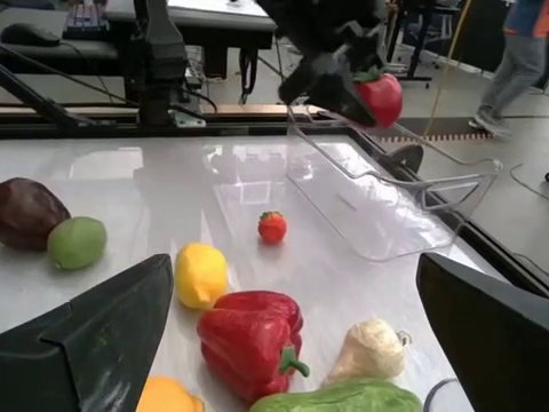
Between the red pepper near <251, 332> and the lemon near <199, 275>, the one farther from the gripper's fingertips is the lemon.
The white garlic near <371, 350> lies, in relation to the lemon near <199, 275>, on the right side of it in the image.
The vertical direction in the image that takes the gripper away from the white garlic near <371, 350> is up.
